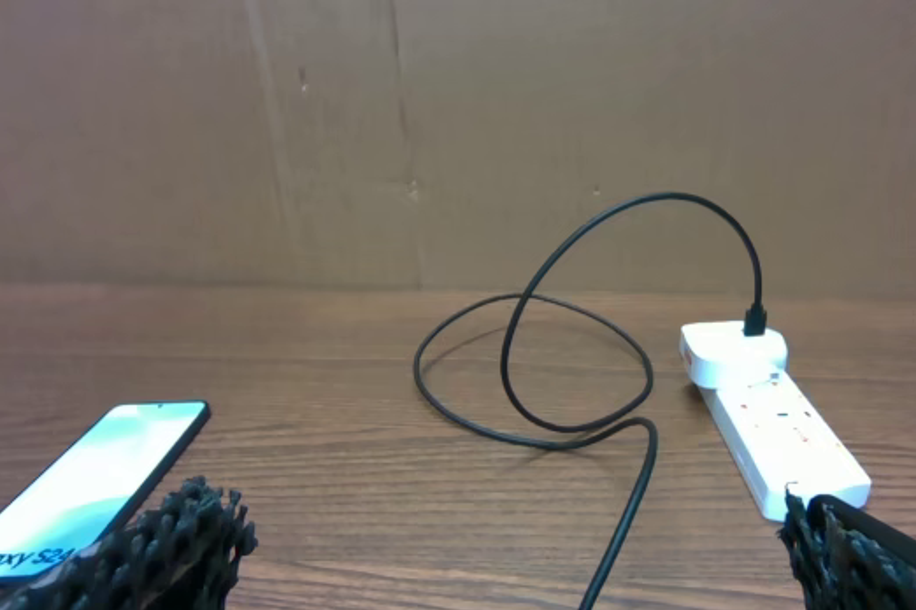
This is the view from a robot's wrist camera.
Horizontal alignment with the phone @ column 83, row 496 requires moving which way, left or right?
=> left
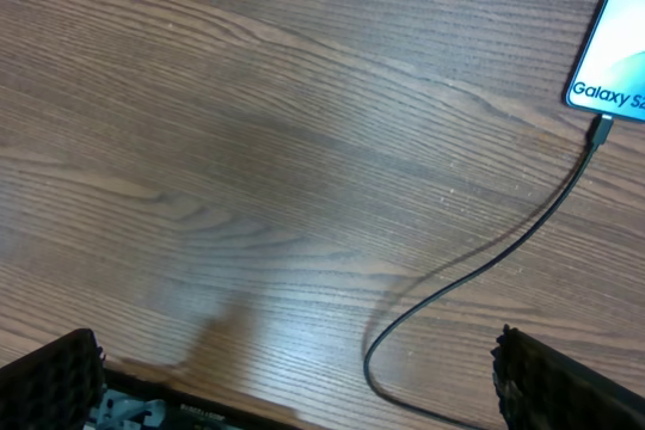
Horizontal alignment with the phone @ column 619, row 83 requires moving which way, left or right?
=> right
